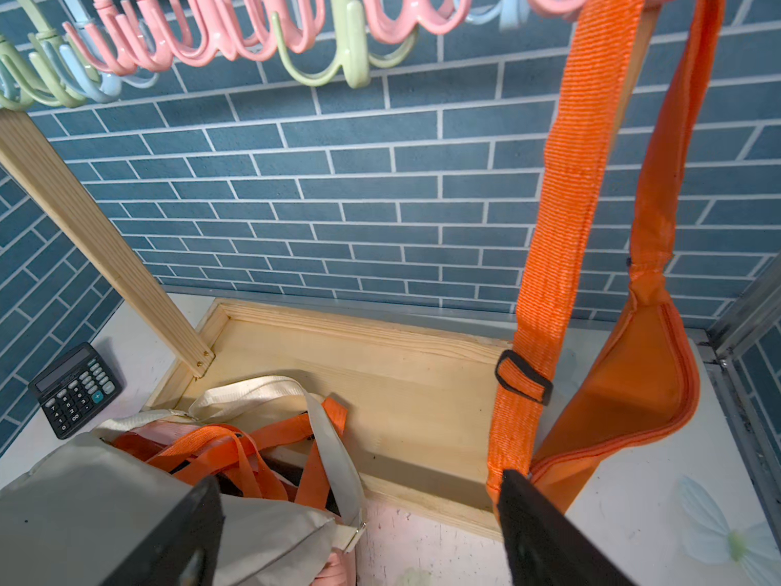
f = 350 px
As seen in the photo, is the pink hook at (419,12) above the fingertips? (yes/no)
yes
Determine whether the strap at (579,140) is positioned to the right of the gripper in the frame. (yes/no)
yes
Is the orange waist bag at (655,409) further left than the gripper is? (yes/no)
no
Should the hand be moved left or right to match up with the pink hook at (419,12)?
right
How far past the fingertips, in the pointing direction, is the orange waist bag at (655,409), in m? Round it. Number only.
0.16
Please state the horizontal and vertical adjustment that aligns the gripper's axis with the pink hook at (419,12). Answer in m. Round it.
right: 0.03, up: 0.13
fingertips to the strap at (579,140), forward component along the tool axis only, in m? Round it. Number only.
0.08
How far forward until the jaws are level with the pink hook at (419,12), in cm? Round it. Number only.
15
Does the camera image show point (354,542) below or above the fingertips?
below
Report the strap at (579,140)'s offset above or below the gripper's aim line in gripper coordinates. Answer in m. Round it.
up: 0.08
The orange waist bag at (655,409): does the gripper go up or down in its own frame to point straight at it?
down
